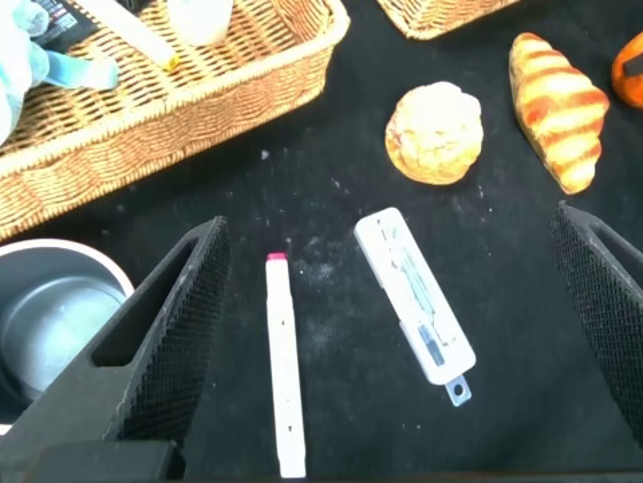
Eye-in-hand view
Would sliding the white marker at <280, 309> a little leftward in the image bring it nearer to the striped croissant at <560, 105>?
[A] no [B] yes
A
A gripper sweeps horizontally across the image from the right edge to the left edge. Which does it pass first, the white marker at <280, 309> or the striped croissant at <560, 105>?
[A] the white marker [B] the striped croissant
B
